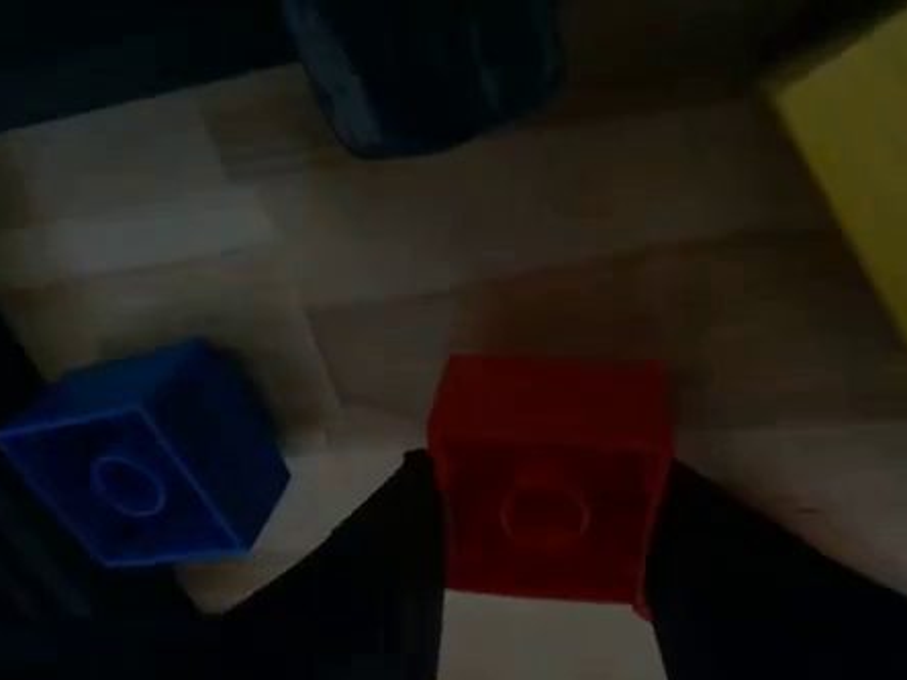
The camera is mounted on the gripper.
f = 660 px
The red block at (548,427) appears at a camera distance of 4 in.
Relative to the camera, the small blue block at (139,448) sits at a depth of 4 in.
